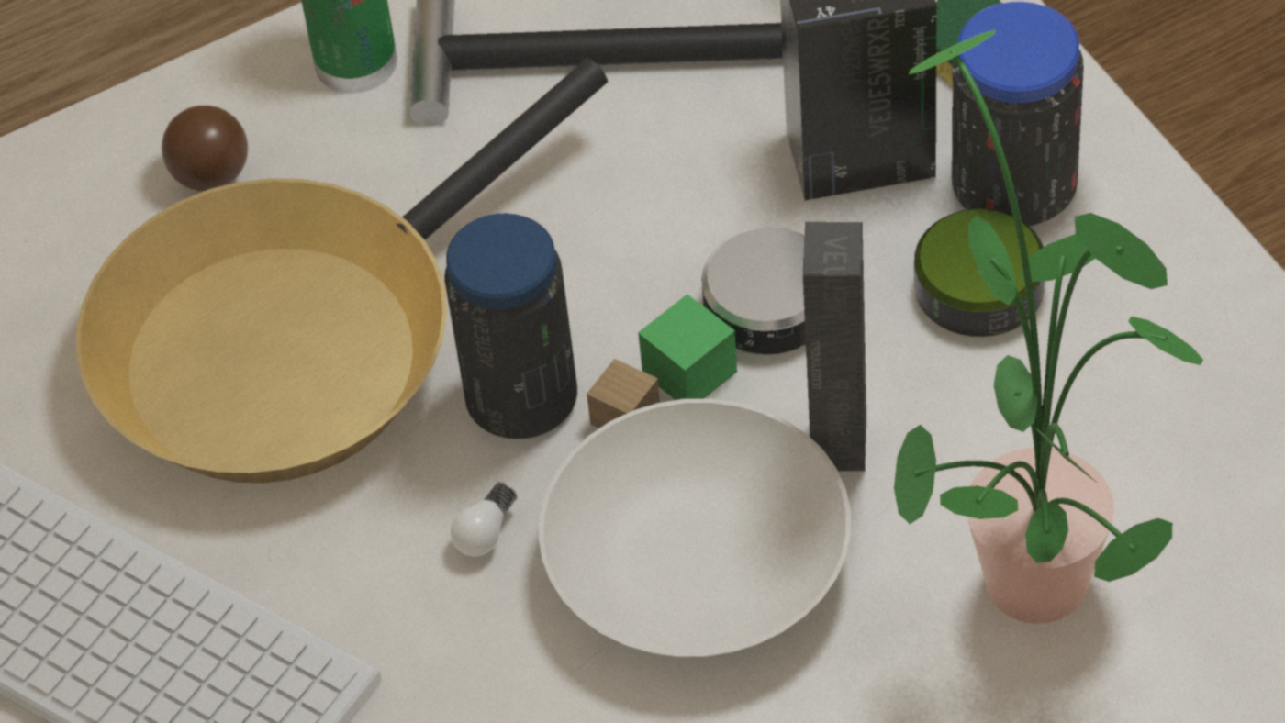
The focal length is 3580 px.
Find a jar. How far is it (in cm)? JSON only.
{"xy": [510, 326], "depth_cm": 218.3}
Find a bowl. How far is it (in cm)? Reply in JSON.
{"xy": [695, 528], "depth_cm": 222.8}
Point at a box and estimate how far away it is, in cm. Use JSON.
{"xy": [835, 340], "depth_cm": 214.5}
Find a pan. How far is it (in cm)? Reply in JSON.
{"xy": [283, 313], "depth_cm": 235.3}
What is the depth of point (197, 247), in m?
2.374
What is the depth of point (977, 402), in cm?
227.8
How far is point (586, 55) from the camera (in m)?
2.456
